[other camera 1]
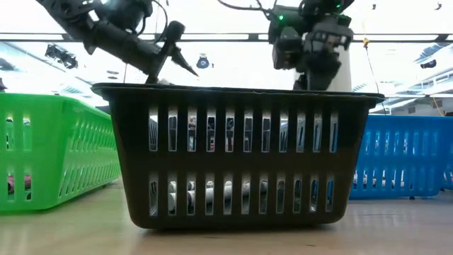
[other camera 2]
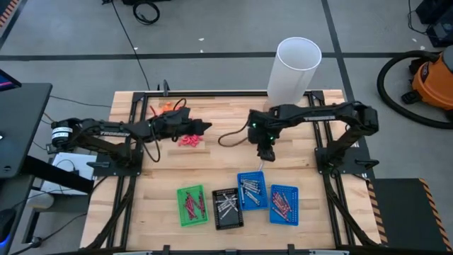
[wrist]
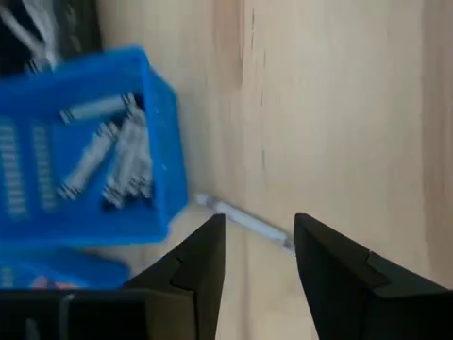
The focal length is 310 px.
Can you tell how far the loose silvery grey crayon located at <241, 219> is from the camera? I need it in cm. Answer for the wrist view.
21.9 cm

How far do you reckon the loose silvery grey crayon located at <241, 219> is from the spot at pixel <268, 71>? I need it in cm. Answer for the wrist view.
10.5 cm

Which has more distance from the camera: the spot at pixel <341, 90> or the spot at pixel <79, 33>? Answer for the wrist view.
The spot at pixel <79, 33>

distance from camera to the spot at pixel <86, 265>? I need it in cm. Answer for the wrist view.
23.1 cm

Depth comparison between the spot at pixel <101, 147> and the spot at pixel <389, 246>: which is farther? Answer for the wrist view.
The spot at pixel <101, 147>

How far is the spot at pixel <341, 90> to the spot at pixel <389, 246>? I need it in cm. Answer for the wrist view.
10.3 cm

